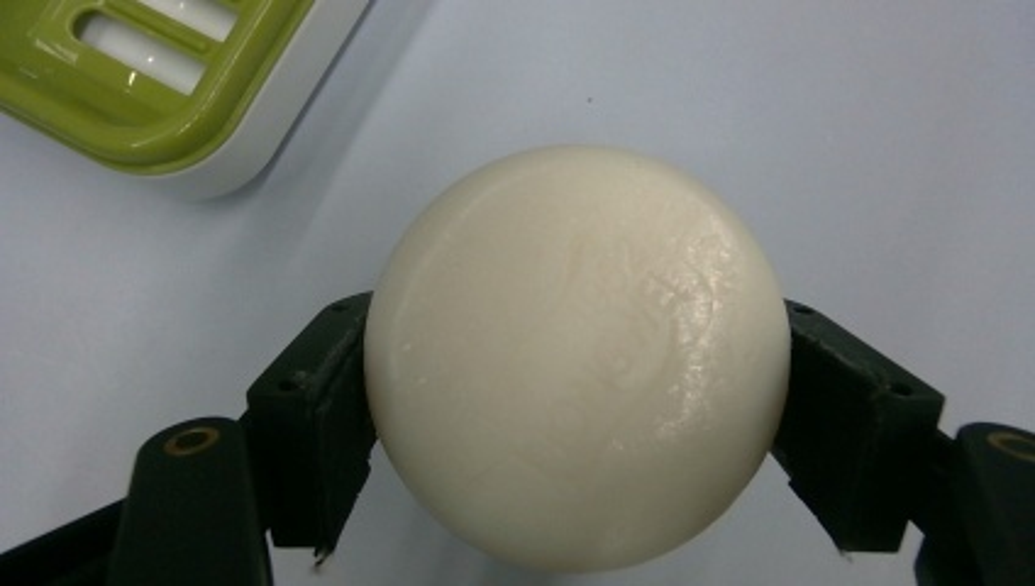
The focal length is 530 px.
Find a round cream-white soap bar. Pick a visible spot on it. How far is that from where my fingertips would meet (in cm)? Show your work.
Where the fingertips would meet: at (565, 323), depth ≈ 11.2 cm
Round cream-white soap bar: at (579, 338), depth ≈ 7.2 cm
Ahead = object depth − fingertip depth = 7.2 − 11.2 = -4.0 cm
Right of the fingertips ≈ -0.2 cm
Down from the fingertips ≈ 0.0 cm
Distance = √(ahead² + right² + down²) = √((-4.0)² + (-0.2)² + 0.0²) = 4.0 cm
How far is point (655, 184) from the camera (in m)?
0.077
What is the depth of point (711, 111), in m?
0.155
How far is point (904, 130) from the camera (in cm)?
15.5
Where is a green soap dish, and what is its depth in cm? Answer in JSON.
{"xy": [167, 84], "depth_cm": 14.4}
